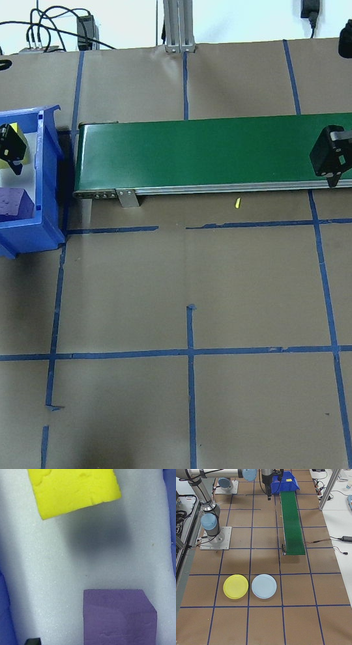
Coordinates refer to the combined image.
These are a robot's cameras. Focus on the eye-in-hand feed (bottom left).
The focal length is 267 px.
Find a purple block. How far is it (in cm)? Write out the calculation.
Location: (119, 633)
Edges: (83, 635), (156, 635)
Apparent size = 156 - 83 = 73 px
Real size ≈ 6.0 cm
Depth = focal length * real size / apparent size = 267 * 6.0 / 73 = 21.9 cm
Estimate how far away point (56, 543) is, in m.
0.253
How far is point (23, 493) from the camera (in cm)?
24.3
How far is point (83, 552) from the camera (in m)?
0.256
